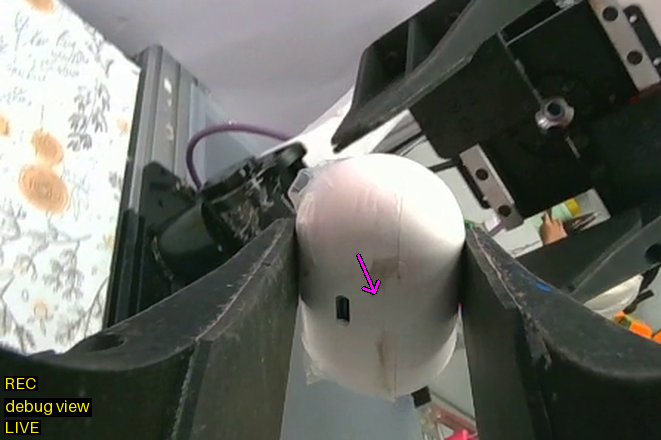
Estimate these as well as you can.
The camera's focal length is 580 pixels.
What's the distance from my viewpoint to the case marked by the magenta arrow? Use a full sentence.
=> Looking through the camera, the case marked by the magenta arrow is about 0.125 metres away.
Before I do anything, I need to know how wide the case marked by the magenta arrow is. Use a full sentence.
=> Measured across, the case marked by the magenta arrow comes to 0.036 metres.
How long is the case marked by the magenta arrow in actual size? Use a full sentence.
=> The estimated length of the case marked by the magenta arrow is 0.056 metres.
